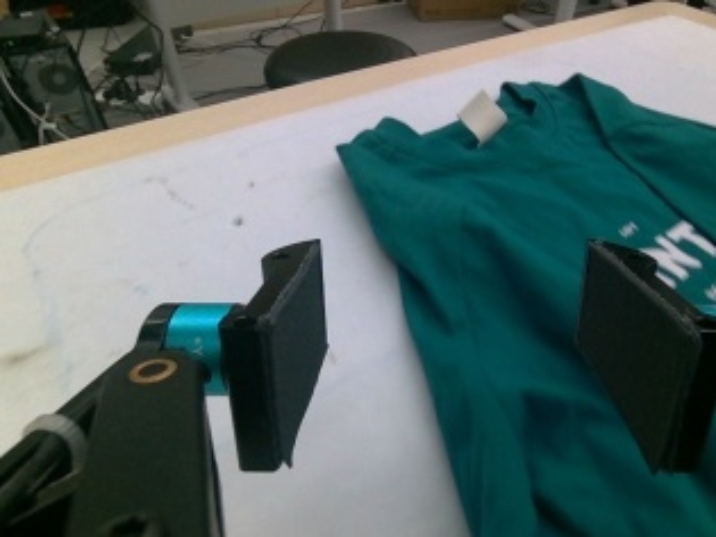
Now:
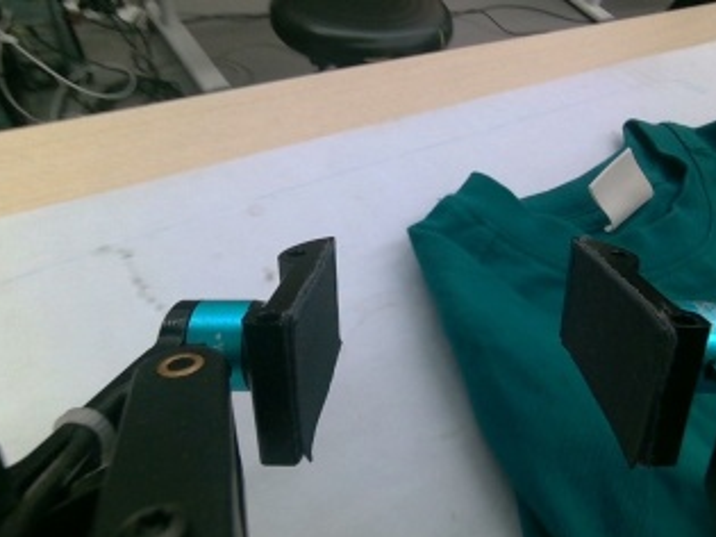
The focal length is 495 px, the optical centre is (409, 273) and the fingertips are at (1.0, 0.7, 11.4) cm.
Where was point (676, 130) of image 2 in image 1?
[538, 86]
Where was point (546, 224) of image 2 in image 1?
[432, 140]
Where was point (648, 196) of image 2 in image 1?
[504, 121]
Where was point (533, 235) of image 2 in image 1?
[422, 148]
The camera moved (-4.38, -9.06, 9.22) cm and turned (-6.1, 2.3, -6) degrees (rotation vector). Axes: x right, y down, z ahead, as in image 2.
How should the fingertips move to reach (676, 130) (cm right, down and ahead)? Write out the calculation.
In image 1: (538, 86)
Lens distortion: small
With the camera's turn undone = (538, 86) rotated by (6.1, -2.3, 6) degrees = (545, 40)
Disparity in x = 545 - 676 = -131 px
Pixels from centre = 545 - 409 = 136 px
Depth = (focal length × move right - pixels from centre × move ahead) / disparity = (495 × (-4.38) - 136 × 9.22) / (-131) = (-2168.1 - 1253.92) / (-131) = -3422.02 / (-131) = 26.1 cm
Right of the camera = (x - centre x) × depth / focal length = (676 - 409) × 26.1 / 495 = 14.1 cm
Down from the camera = (y - centre y) × depth / focal length = (130 - 273) × 26.1 / 495 = -7.5 cm
From the fingertips = (right, down, depth) - fingertips = (14.1, -7.5, 26.1) - (1.0, 0.7, 11.4) = (13.1, -8.2, 14.7) cm
If I closed now, would that point be between the fingertips? no
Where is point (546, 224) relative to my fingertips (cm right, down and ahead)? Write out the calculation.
In image 1: (432, 140)
Lens distortion: small
With the camera's turn undone = (432, 140) rotated by (6.1, -2.3, 6) degrees = (430, 84)
Disparity in y = 84 - 224 = -140 px
Pixels from centre = 84 - 273 = -189 px
Depth = (focal length × move down - pixels from centre × move ahead) / disparity = (495 × (-9.06) - (-189) × 9.22) / (-140) = (-4484.7 - (-1742.58)) / (-140) = -2742.12 / (-140) = 19.6 cm
Right of the camera = (x - centre x) × depth / focal length = (546 - 409) × 19.6 / 495 = 5.4 cm
Down from the camera = (y - centre y) × depth / focal length = (224 - 273) × 19.6 / 495 = -1.9 cm
From the fingertips = (right, down, depth) - fingertips = (5.4, -1.9, 19.6) - (1.0, 0.7, 11.4) = (4.4, -2.6, 8.2) cm
If I closed now, would that point be between the fingertips? no
